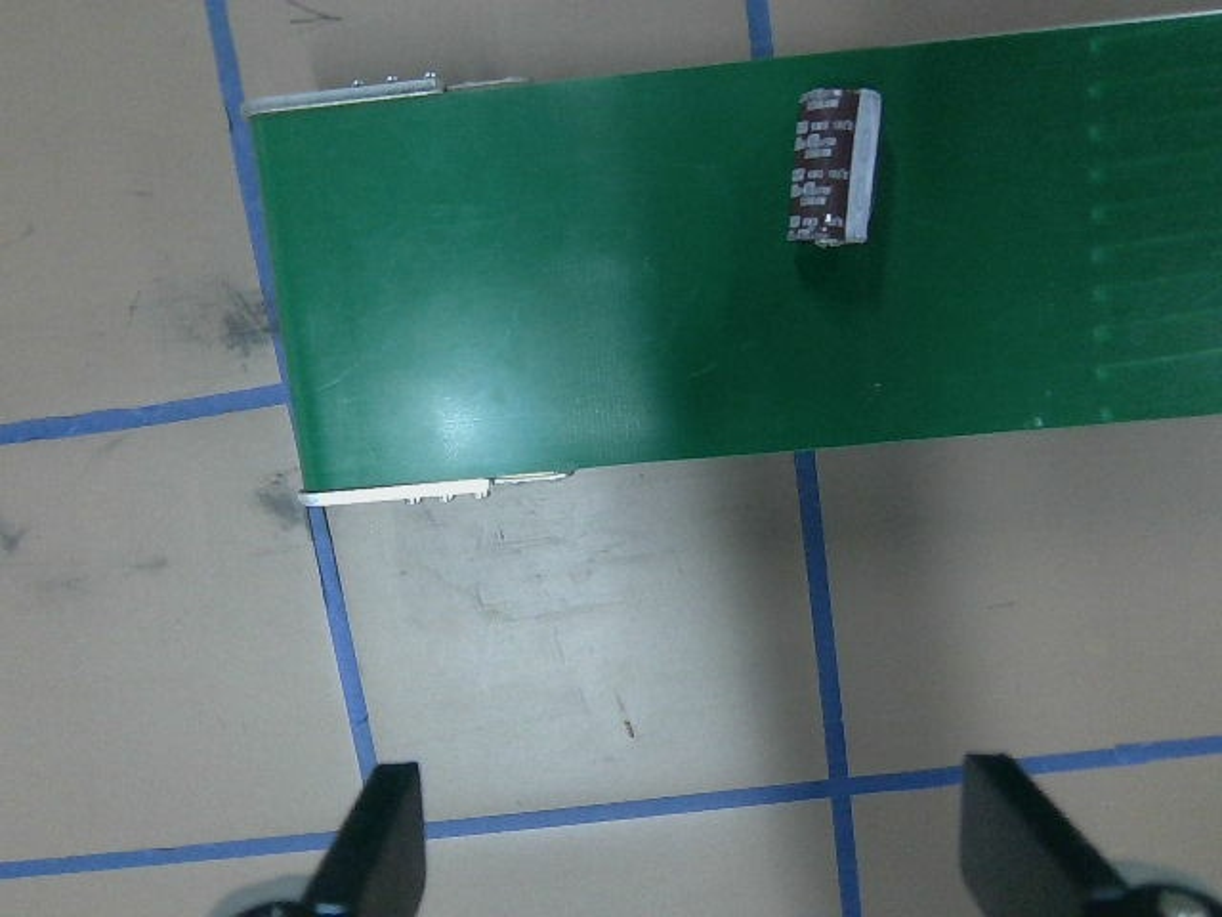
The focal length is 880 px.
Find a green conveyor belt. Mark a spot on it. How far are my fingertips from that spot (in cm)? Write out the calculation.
Where the fingertips would meet: at (684, 778), depth ~ 16.0 cm
Green conveyor belt: at (537, 277), depth ~ 35.1 cm
Ahead = object depth - fingertip depth = 35.1 - 16.0 = 19.1 cm
Right of the fingertips ~ -4.4 cm
Down from the fingertips ~ -13.0 cm
Straight-line distance = sqrt(ahead**2 + right**2 + down**2) = sqrt(19.1**2 + (-4.4)**2 + (-13.0)**2) = 23.5 cm
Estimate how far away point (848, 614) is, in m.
0.438
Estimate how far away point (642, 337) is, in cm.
35.3
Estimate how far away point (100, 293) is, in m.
0.429
